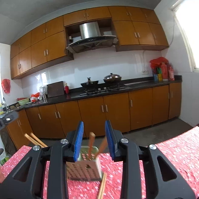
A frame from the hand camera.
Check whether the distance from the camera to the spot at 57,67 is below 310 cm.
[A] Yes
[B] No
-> [A] Yes
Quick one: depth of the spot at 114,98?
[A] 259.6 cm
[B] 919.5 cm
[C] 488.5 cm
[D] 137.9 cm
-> [D] 137.9 cm
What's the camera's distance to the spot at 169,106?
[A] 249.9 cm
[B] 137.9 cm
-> [B] 137.9 cm
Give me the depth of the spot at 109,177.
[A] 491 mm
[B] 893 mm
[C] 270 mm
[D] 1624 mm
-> [C] 270 mm
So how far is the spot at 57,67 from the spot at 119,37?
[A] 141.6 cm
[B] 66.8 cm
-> [A] 141.6 cm
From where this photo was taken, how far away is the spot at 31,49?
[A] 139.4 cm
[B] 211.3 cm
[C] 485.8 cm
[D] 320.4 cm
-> [A] 139.4 cm
